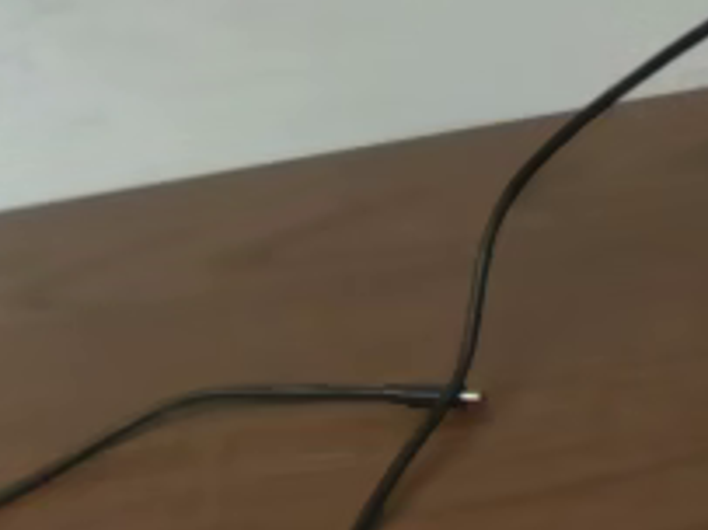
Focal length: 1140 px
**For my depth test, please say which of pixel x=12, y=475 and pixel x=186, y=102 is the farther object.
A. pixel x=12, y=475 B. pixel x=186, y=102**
B.

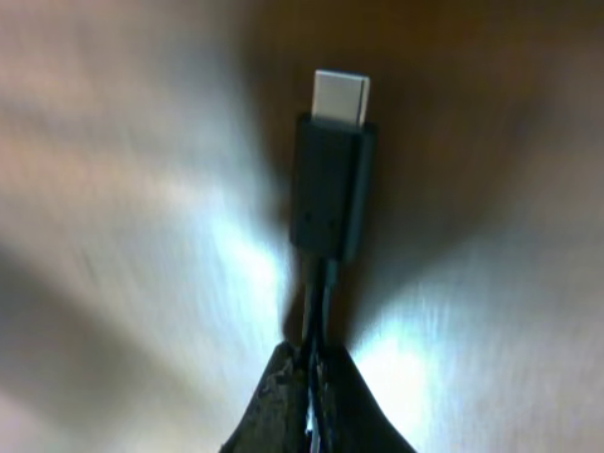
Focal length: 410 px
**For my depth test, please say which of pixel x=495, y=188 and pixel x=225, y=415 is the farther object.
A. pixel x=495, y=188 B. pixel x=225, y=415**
B.

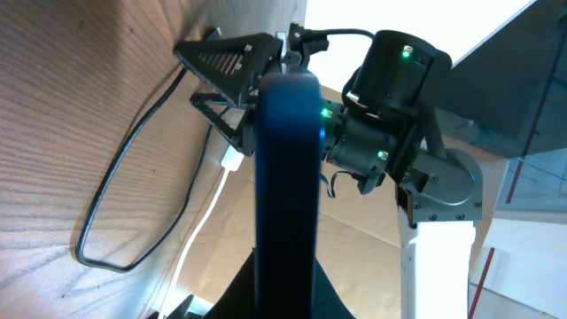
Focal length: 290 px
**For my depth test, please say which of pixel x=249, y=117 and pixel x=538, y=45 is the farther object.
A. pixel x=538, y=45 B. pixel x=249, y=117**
A.

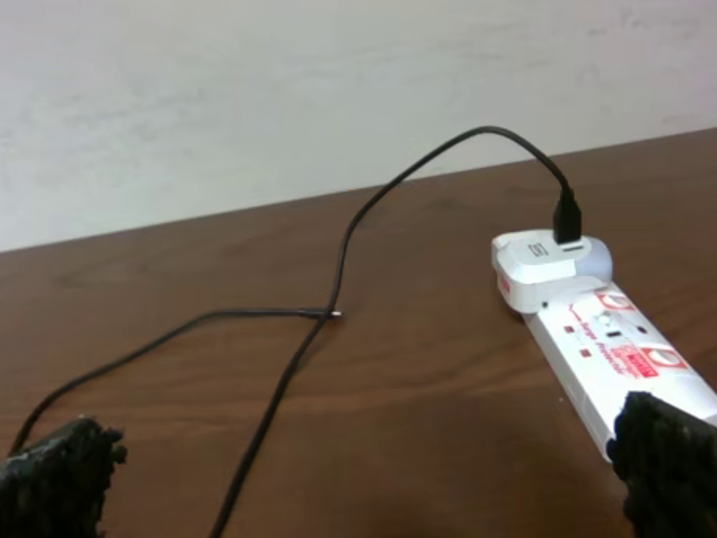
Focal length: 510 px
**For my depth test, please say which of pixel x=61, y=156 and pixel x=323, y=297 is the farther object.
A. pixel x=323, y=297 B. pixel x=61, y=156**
B.

